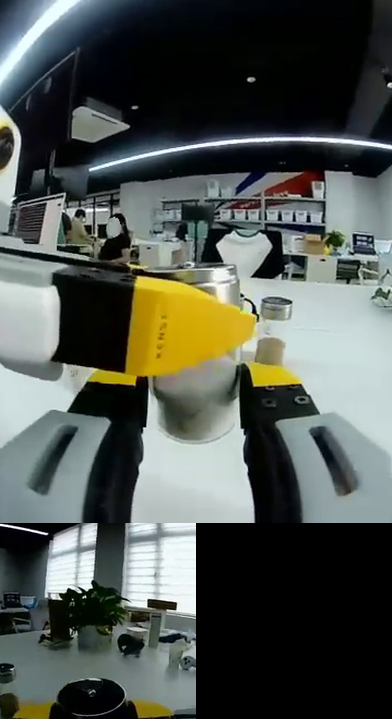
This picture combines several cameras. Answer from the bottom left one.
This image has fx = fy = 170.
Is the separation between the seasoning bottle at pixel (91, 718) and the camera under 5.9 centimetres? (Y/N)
N
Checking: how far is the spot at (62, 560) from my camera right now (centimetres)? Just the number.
377.3
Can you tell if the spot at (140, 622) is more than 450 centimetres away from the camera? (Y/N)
N
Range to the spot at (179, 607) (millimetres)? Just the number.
2142
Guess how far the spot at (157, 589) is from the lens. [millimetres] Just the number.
2337
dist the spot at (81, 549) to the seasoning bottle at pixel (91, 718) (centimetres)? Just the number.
360.2
